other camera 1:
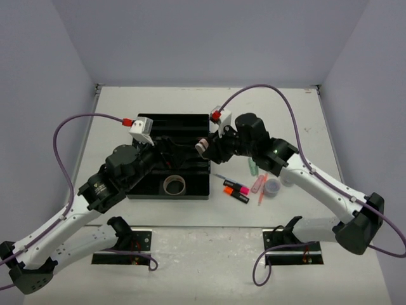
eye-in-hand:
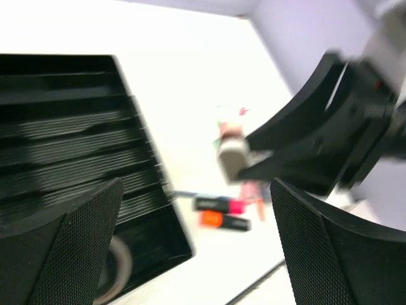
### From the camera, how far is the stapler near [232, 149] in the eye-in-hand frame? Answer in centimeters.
20.0 centimeters

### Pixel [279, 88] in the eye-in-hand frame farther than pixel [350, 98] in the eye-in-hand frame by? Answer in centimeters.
61.7 centimeters

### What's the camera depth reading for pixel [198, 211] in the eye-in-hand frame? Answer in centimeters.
46.6 centimeters

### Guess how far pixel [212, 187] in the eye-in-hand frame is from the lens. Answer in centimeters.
50.5 centimeters

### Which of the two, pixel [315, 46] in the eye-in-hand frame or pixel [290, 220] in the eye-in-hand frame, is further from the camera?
pixel [315, 46] in the eye-in-hand frame

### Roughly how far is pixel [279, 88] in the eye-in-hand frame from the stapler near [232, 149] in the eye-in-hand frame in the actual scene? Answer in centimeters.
65.0 centimeters

